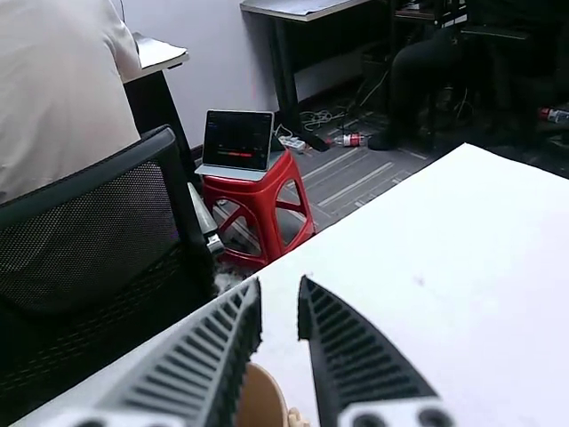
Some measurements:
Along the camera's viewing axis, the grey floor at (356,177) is 183cm out.
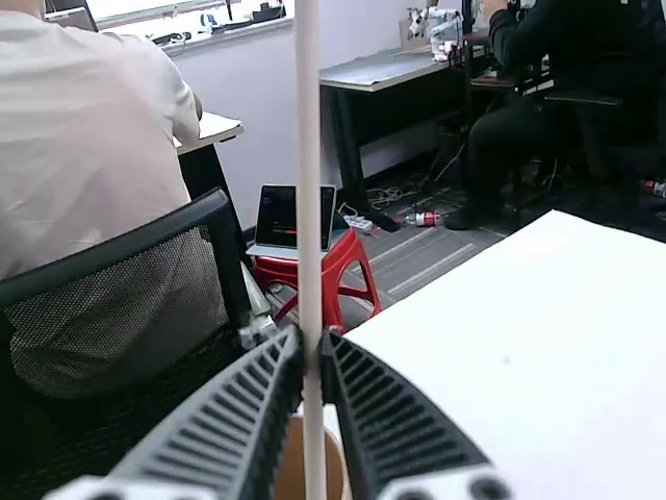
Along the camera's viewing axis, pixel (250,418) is 9cm out.
